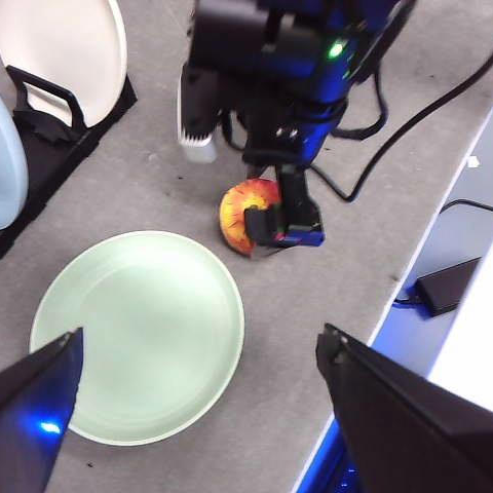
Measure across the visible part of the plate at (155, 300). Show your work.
True size ≈ 19.7 cm
Opposite edges: (97, 244), (187, 425)
Size in the image = √((187 - 97)² + (425 - 244)²) = 202 px
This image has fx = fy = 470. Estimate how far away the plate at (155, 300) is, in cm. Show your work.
Distance = focal length · true size / size in the image = 470 · 19.7 / 202 = 45.8 cm
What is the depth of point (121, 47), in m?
0.480
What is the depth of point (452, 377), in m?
0.395
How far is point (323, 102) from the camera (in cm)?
29.6
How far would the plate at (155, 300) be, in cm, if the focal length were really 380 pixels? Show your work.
Distance = focal length · true size / size in the image = 380 · 19.7 / 202 = 37.1 cm
